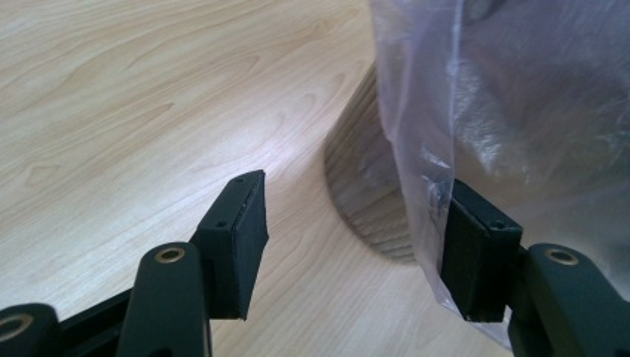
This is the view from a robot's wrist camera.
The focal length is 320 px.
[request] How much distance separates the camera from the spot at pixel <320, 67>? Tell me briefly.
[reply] The depth is 339mm.
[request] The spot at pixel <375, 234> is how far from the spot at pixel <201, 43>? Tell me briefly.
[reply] About 234mm.
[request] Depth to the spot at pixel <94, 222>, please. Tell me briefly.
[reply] The depth is 215mm.
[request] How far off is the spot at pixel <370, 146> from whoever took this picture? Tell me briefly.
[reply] Looks like 233mm.
